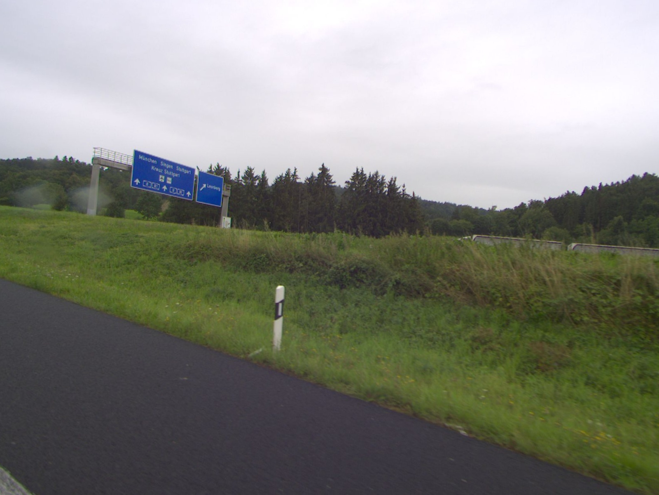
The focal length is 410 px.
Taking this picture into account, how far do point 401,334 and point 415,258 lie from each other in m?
2.57

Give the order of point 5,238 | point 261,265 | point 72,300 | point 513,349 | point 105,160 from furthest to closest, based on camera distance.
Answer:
point 105,160
point 5,238
point 261,265
point 72,300
point 513,349

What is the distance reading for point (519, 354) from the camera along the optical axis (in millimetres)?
6881

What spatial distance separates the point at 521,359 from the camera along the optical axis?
6758mm

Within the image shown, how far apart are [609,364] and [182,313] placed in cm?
729

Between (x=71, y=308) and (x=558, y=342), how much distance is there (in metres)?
8.69

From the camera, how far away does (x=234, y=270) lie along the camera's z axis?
12.0m

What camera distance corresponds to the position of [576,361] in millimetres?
6619

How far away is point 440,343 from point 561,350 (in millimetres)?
1991

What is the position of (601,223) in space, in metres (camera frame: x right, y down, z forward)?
(5.61, -0.47, 8.33)

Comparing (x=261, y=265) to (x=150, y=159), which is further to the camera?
(x=150, y=159)

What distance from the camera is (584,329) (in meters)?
7.38

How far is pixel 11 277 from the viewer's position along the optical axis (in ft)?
32.9

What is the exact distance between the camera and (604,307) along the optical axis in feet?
24.5

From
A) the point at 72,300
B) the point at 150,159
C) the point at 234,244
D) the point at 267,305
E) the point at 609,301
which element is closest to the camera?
the point at 609,301

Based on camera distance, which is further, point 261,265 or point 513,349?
point 261,265

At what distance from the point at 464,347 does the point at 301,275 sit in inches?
195

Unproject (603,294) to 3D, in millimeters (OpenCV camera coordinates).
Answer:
(5431, 894, 7972)

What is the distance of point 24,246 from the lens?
56.4ft

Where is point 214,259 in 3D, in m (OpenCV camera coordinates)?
(-3.62, 0.37, 12.81)

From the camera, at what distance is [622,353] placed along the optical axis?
656 centimetres

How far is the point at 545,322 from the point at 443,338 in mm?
2021
